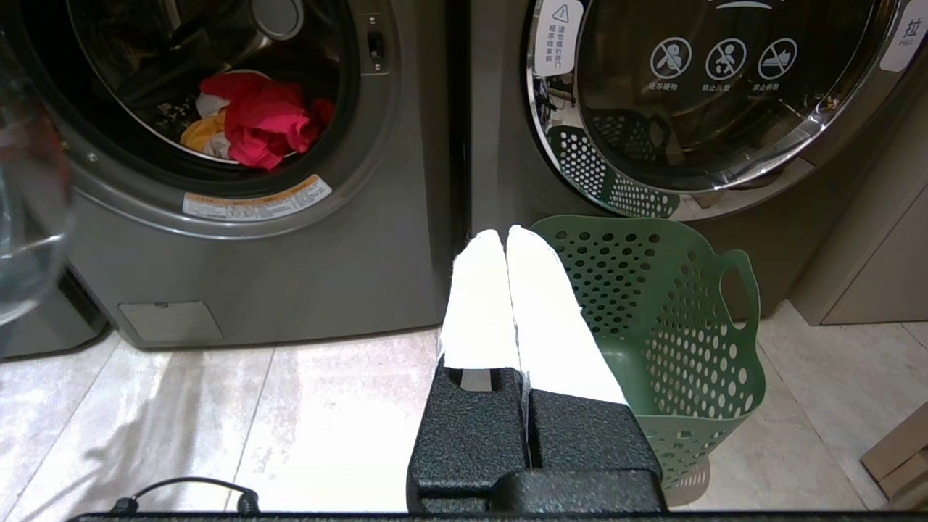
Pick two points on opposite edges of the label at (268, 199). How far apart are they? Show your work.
Actual span: about 23.2 cm
Opposite edges: (184, 212), (331, 191)
Apparent span = sqrt((331 - 184)^2 + (212 - 191)^2) = 148 px
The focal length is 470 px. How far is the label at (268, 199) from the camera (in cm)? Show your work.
Depth = focal length * actual span / apparent span = 470 * 23.2 / 148 = 73.7 cm
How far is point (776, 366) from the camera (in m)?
0.915
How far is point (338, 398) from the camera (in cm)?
87.2
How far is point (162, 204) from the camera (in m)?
0.726
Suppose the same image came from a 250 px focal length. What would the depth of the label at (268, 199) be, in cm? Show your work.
Depth = focal length * actual span / apparent span = 250 * 23.2 / 148 = 39.2 cm
